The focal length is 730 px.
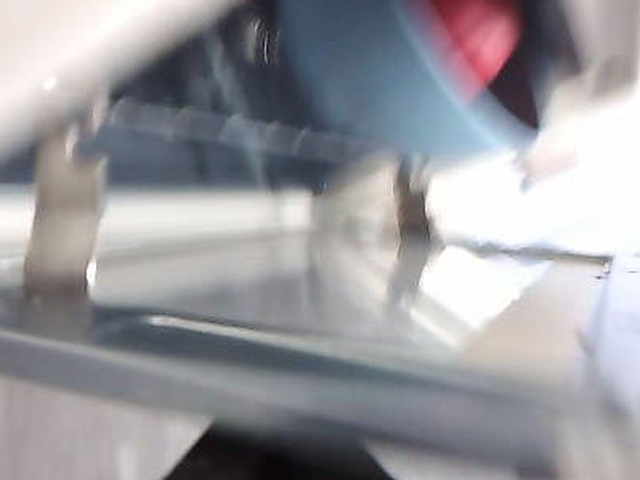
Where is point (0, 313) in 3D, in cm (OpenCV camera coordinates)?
(-5.5, 1.3, 12.3)

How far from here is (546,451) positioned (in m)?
0.085

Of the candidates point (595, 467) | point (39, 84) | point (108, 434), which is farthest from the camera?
point (108, 434)

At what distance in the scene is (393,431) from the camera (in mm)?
88

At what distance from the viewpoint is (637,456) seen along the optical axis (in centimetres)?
8.7

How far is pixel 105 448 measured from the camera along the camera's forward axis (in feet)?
0.837

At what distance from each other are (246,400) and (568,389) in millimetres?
43

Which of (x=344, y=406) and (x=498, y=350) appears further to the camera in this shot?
(x=498, y=350)

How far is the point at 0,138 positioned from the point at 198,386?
0.062 m

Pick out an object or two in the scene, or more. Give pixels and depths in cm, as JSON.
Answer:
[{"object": "door", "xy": [315, 355], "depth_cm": 10.2}]

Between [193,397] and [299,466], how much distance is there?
0.017 meters

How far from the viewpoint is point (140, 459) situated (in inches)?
10.57

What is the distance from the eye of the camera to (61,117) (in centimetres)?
14.7

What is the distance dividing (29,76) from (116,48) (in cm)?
1.4

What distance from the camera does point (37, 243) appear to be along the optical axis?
148 millimetres

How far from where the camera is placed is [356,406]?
0.297ft

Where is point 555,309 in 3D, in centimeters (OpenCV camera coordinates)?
(5.3, 1.5, 16.9)

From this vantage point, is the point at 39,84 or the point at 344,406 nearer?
the point at 344,406
